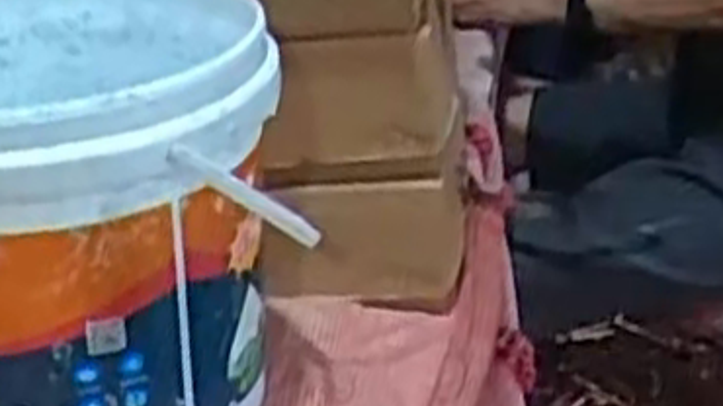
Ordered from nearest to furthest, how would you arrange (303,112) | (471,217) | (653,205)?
(303,112) → (471,217) → (653,205)

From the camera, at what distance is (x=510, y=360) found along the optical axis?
1081mm

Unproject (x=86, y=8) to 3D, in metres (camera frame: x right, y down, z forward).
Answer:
(-0.140, -0.100, 0.696)

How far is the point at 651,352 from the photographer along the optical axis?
5.422ft

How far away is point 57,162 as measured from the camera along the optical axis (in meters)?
0.53

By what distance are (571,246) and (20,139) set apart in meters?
0.85

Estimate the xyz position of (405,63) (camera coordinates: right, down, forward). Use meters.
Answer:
(0.024, -0.076, 0.746)

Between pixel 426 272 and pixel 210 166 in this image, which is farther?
pixel 426 272

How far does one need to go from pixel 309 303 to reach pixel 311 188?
0.219 feet

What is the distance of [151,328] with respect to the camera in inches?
23.26

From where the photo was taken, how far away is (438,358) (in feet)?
2.54

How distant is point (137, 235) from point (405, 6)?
0.745 feet

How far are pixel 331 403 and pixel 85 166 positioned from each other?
0.706ft

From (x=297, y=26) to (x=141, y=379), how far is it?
22.7 cm

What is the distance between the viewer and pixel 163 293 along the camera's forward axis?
586mm

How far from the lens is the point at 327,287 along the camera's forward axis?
0.78 metres

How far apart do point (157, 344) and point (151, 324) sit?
0.01 metres

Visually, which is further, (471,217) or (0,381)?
(471,217)

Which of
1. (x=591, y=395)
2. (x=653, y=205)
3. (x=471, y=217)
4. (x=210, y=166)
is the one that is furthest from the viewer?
(x=591, y=395)

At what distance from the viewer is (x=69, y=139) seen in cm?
52.9

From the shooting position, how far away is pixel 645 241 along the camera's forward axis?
1.32 metres

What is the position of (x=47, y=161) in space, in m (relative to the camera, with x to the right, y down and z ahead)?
(-0.123, -0.016, 0.531)

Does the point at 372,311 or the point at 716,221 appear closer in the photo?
the point at 372,311
